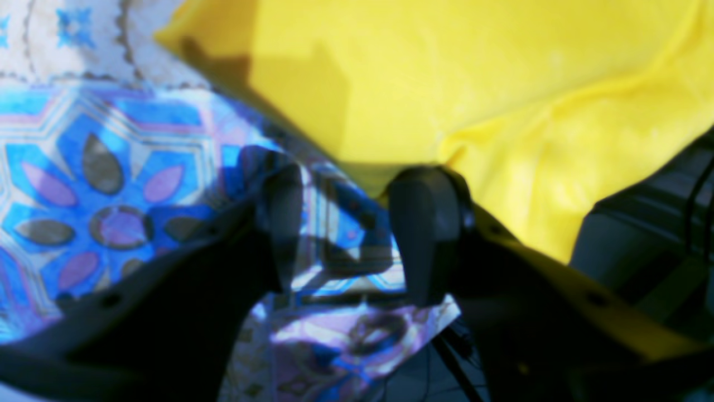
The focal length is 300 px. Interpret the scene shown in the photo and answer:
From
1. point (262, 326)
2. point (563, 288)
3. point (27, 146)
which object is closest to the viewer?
point (563, 288)

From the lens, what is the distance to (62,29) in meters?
0.072

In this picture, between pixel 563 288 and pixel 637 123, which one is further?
pixel 637 123

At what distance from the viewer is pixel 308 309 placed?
12.8 centimetres

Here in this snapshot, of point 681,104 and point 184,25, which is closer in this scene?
point 184,25

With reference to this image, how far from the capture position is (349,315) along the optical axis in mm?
134

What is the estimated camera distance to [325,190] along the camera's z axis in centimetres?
10.9

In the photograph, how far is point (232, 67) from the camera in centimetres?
8.7

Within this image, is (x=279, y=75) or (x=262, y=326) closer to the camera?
(x=279, y=75)

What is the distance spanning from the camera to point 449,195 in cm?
8.1

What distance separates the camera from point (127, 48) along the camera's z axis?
0.255ft

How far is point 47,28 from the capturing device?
0.235 feet

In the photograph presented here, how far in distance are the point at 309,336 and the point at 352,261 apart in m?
0.041

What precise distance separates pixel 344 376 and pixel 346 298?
0.046m

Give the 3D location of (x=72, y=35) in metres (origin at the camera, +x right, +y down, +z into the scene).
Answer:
(-0.072, -0.042, 0.073)

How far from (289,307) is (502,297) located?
0.277 ft

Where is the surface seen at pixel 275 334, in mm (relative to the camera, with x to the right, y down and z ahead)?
(-37, 55, 128)

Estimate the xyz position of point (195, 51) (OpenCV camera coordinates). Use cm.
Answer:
(-4.6, -4.2, 8.2)

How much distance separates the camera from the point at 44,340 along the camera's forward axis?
0.049 m

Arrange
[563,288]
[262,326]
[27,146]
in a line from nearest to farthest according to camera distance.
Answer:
[563,288] → [27,146] → [262,326]

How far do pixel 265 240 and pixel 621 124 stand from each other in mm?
157

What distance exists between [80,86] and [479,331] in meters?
0.127

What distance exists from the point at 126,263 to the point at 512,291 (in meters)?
0.118
